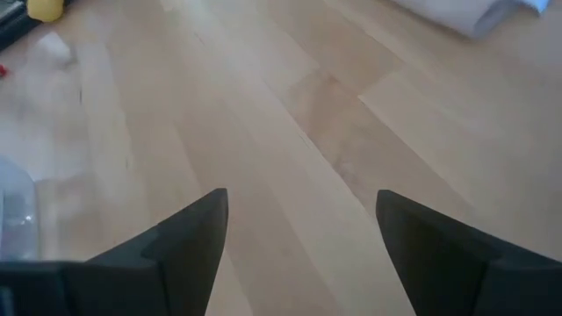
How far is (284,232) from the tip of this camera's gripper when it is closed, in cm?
8.7

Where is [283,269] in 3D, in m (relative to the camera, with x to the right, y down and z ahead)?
(0.002, 0.070, 0.179)

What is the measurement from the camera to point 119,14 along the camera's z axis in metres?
0.436

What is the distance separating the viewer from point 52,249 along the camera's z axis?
254mm

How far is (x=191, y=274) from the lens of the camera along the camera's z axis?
0.232 ft

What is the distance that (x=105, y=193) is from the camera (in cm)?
26.5

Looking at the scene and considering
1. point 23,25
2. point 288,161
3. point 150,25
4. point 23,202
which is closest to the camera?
point 288,161

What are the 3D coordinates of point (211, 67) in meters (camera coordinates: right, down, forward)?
(-0.071, -0.096, 0.298)

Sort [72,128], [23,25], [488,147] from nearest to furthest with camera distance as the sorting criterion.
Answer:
[488,147] < [72,128] < [23,25]

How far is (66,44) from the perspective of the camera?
0.451 m

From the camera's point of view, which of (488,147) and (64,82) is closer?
(488,147)

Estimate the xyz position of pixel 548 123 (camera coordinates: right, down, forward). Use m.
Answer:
(0.158, -0.021, 0.166)

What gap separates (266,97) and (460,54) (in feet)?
0.499

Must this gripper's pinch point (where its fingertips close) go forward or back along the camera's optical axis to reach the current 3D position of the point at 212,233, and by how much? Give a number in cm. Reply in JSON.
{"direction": "back", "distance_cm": 2.5}

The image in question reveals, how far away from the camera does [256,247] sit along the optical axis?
191 millimetres

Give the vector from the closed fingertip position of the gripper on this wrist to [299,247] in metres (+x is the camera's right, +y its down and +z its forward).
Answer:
(0.002, 0.039, 0.073)

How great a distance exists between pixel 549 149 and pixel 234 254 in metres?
0.200

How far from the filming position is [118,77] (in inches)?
13.88

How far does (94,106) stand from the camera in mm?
340

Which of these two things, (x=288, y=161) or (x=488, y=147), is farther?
(x=288, y=161)

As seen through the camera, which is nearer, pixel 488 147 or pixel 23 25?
pixel 488 147

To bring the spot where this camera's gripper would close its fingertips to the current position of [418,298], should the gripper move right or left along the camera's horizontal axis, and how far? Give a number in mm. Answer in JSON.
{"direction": "right", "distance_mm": 30}

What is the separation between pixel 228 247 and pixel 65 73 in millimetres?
389

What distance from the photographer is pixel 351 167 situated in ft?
0.640

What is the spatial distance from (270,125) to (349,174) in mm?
78

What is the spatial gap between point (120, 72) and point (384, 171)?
0.337 metres

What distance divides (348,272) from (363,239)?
0.071ft
